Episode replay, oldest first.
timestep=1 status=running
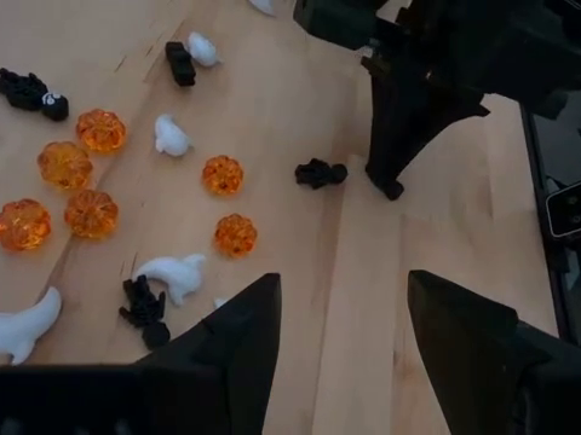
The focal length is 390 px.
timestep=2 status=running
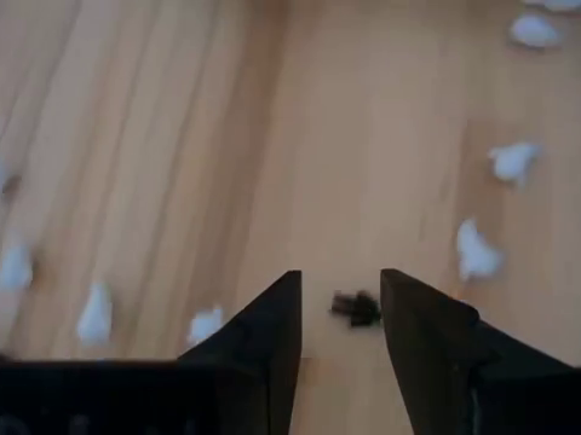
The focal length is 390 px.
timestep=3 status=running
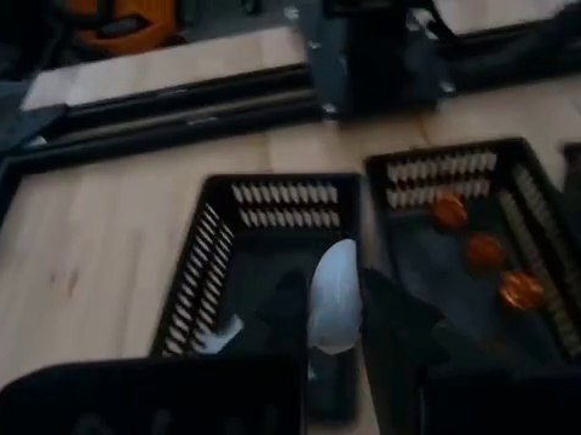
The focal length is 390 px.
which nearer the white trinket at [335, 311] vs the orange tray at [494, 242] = white trinket
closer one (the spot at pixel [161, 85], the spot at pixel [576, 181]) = spot at pixel [576, 181]
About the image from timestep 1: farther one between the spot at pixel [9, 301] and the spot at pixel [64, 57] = spot at pixel [64, 57]
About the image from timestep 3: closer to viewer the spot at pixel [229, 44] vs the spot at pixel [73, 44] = spot at pixel [229, 44]
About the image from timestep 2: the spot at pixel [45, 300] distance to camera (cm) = 21.7
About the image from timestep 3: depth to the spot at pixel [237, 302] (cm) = 27.6
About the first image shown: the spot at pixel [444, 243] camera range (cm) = 28.2
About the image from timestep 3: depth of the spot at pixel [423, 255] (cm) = 27.2
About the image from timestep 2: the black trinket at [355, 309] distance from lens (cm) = 18.9
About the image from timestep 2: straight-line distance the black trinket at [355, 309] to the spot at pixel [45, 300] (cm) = 16.5
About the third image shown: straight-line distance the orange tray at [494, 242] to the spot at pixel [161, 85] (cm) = 38.4
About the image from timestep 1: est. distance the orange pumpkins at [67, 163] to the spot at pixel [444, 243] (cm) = 24.2
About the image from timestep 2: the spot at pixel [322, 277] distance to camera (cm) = 20.2
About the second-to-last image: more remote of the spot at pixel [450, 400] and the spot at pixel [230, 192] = spot at pixel [230, 192]
